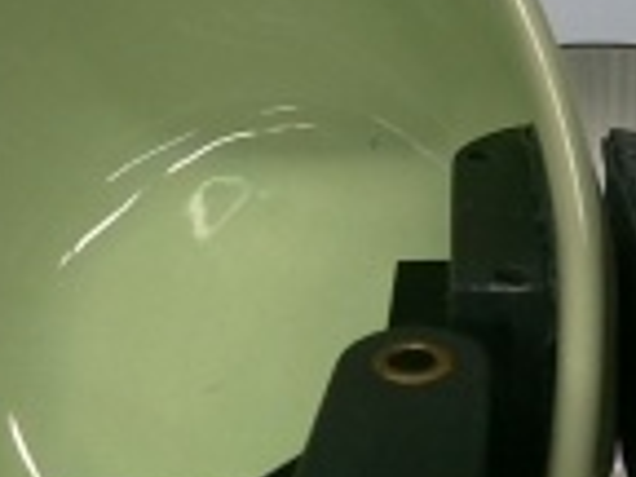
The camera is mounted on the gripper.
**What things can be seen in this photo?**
A green bowl and the black fingers of a gripper at its rim.

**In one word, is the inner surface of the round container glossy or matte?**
Glossy

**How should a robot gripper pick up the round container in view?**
Pinch it gently by the rim

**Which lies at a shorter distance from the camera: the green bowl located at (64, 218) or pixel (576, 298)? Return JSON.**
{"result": "pixel (576, 298)"}

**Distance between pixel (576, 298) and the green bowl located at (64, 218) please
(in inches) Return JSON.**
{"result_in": 5.2}

